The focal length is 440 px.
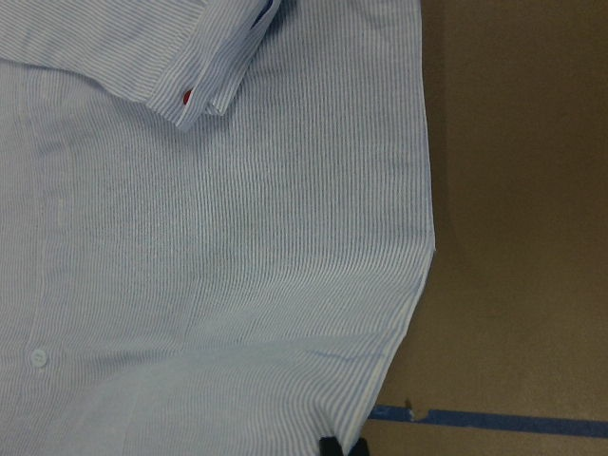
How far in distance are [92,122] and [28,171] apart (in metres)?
0.073

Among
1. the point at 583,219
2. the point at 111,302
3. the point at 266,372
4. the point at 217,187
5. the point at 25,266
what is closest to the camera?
the point at 266,372

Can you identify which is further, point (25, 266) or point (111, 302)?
point (25, 266)

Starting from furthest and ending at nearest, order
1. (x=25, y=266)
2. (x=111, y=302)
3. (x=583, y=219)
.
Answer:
1. (x=25, y=266)
2. (x=111, y=302)
3. (x=583, y=219)

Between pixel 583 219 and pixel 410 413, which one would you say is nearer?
pixel 583 219

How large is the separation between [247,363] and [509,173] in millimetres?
175

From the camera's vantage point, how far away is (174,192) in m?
0.292

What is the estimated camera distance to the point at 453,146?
249mm

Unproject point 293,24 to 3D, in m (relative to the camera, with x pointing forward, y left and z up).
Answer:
(0.252, 0.007, 0.116)

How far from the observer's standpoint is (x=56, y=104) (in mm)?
321

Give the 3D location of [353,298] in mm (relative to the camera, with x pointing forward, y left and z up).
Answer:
(234, -26, -38)

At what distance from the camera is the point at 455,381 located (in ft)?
0.880

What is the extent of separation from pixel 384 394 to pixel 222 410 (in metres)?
0.119

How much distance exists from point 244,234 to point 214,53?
107 mm

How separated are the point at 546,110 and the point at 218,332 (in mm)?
224

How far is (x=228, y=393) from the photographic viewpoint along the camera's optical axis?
0.213 metres

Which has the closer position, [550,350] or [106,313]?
[550,350]

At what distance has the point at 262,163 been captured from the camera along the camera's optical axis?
26.8 centimetres

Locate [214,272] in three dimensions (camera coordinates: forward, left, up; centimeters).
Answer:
(28.6, 5.9, -3.0)

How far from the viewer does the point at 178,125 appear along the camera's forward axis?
25.9 cm

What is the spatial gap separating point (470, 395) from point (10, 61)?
399 mm

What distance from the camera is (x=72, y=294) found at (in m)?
0.326

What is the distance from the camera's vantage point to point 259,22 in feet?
0.802
